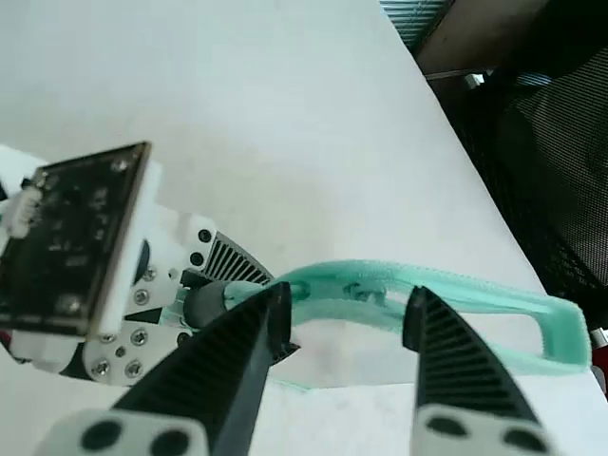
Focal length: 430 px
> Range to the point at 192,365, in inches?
3.7
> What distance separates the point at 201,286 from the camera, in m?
0.196
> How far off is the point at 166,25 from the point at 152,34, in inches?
0.8
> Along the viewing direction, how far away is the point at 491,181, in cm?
68.9
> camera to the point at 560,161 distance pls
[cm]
57.5
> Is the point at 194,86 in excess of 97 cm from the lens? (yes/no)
no
